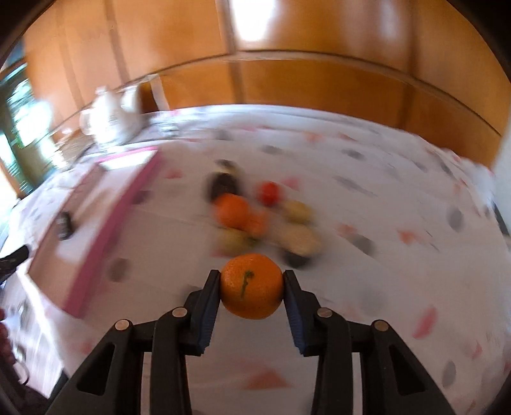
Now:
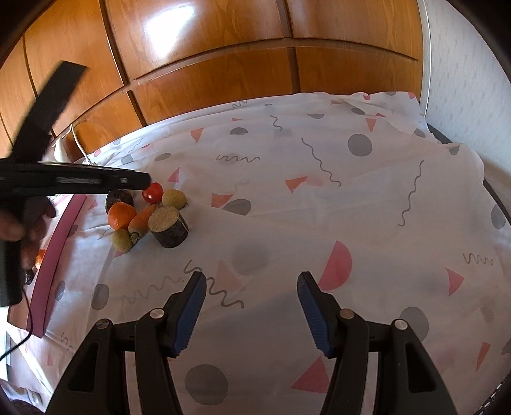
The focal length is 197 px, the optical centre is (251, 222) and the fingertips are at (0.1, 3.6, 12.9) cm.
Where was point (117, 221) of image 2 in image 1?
[232, 219]
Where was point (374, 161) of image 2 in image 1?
[462, 238]
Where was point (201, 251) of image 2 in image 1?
[331, 284]
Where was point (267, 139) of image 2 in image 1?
[381, 175]
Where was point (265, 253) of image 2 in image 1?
[385, 300]
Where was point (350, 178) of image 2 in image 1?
[445, 248]
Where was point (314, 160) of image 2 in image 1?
[419, 217]
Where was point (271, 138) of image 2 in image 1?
[384, 176]
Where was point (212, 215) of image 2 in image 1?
[341, 246]
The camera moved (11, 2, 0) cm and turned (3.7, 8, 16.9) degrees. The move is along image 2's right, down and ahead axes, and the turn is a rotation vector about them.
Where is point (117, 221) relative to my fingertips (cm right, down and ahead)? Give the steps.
Match in image 1: (232, 219)
Lens distortion: too large to triangulate
Depth: about 18.8 cm
Right of the camera: about -15.4 cm
Down from the camera: about -0.1 cm
Offset = (right, down, depth) - fingertips = (-15.4, -0.1, 18.8) - (0.1, 3.6, 12.9) = (-15.5, -3.7, 5.9) cm
Between the fingers? no
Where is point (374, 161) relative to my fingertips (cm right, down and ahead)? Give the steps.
Match in image 1: (462, 238)
Lens distortion: too large to triangulate
Depth: about 17.9 cm
Right of the camera: about 13.7 cm
Down from the camera: about -6.8 cm
Offset = (right, down, depth) - fingertips = (13.7, -6.8, 17.9) - (0.1, 3.6, 12.9) = (13.6, -10.4, 5.0) cm
Between the fingers? no
